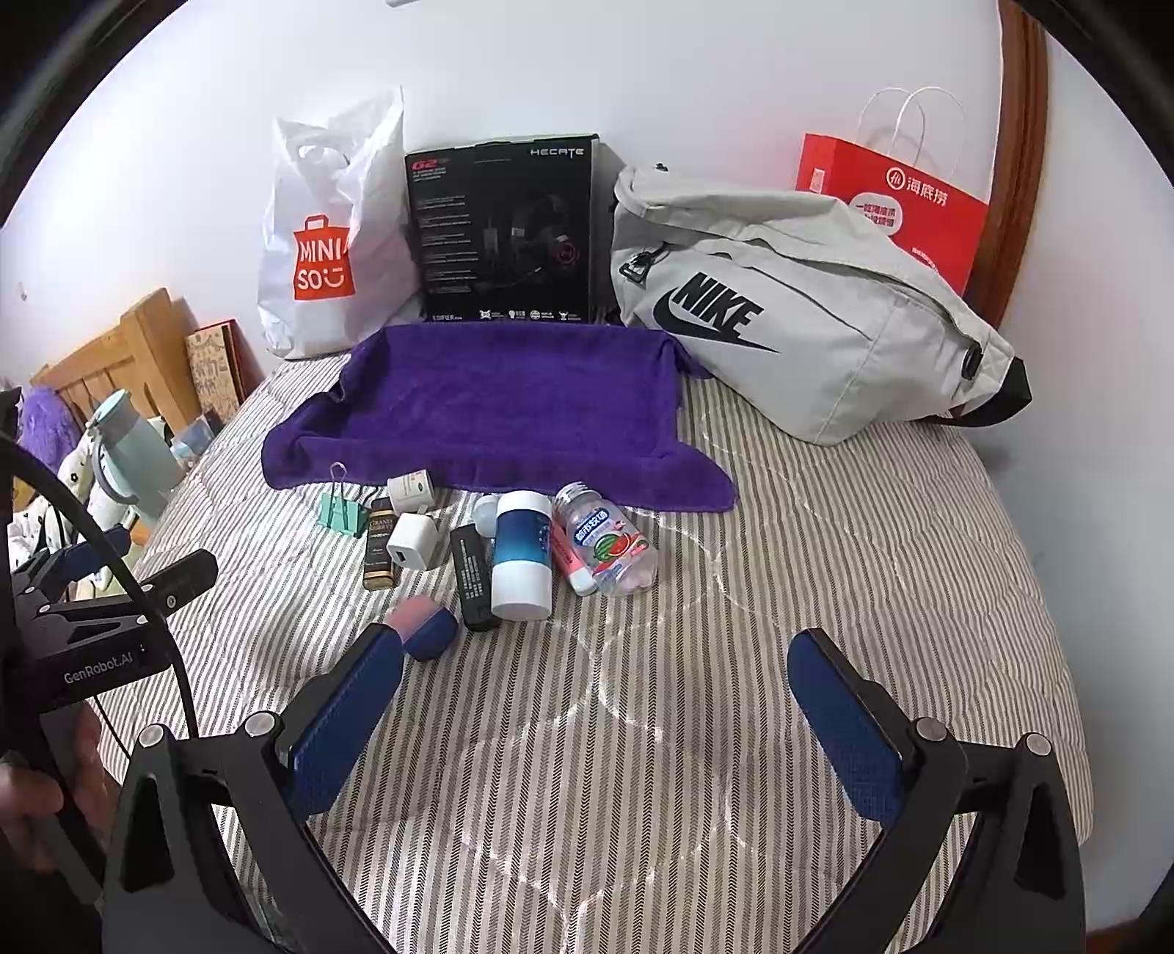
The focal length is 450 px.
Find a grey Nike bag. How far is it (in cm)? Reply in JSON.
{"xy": [800, 322], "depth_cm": 32.4}
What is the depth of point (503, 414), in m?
0.396
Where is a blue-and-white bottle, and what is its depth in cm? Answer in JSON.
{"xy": [522, 553], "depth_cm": 25.7}
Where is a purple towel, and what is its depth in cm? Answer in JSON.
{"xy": [498, 405], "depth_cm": 40.6}
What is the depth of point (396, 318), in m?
0.494
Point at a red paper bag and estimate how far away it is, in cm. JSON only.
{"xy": [895, 206], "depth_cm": 33.3}
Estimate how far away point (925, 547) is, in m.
0.302
